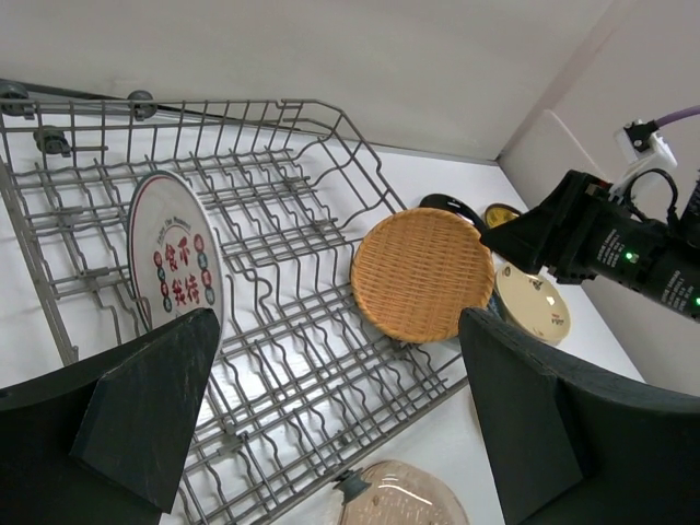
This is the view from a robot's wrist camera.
**please estimate depth for the whitish plate seen at (176,264)
a) 356 mm
b) 166 mm
c) 77 mm
d) 36 mm**
a)

**Straight-line distance, point (454,117) to the whitish plate seen at (176,264)?
a) 667 mm
b) 1194 mm
c) 372 mm**
a)

**Let me know how far beyond point (93,481) point (346,86) sits along the viewing direction.
a) 902 mm
b) 616 mm**
b)

**How far away does point (199,151) sit from the point where this was shot?
a) 586 mm
b) 917 mm
c) 1434 mm
d) 2245 mm**
a)

**Give me the range from the camera to point (438,468).
a) 1226 mm
b) 470 mm
c) 291 mm
d) 759 mm**
b)

**what depth is point (454,117) at
a) 1827 mm
b) 843 mm**
b)

